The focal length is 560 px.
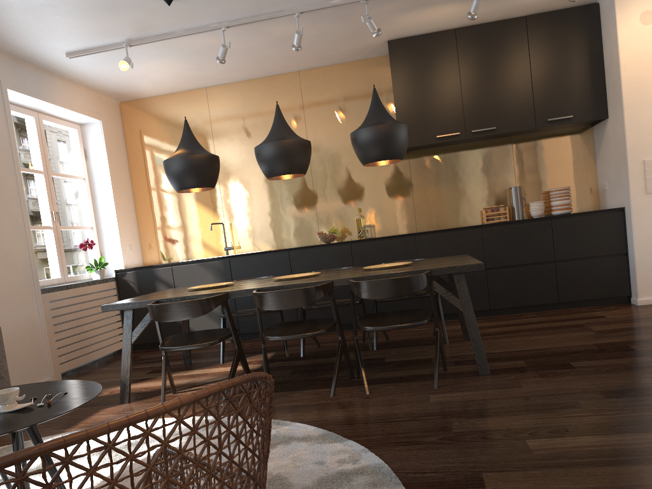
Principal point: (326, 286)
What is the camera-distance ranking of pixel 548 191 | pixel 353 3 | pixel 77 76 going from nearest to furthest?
pixel 353 3, pixel 77 76, pixel 548 191

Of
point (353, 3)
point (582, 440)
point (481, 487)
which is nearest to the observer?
point (481, 487)

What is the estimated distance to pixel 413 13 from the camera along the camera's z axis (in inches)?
193

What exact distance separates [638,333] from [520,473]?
2479 mm

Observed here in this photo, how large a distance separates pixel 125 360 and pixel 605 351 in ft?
10.4

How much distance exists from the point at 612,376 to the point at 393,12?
11.5 feet

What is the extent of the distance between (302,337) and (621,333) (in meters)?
2.36

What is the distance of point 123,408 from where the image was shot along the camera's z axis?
3.69 metres

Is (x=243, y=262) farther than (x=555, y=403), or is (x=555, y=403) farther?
(x=243, y=262)

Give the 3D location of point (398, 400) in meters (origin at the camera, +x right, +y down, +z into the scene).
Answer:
(0.40, 0.63, 3.12)

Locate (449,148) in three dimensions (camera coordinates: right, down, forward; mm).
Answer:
(1308, -1473, 5977)

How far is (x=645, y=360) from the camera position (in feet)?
10.8

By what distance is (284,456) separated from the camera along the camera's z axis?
247 centimetres

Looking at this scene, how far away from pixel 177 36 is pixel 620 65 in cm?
380

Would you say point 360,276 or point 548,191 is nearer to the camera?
point 360,276

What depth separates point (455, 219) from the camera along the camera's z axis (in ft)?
19.8

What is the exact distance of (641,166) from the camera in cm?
493

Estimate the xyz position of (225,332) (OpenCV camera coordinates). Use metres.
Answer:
(-0.67, 0.30, 3.74)

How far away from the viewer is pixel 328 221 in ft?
20.5

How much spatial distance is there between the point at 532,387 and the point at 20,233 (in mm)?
4084

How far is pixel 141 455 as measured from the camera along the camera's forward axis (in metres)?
0.82

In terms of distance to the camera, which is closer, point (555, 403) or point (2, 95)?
point (555, 403)

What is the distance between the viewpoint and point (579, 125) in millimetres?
5727
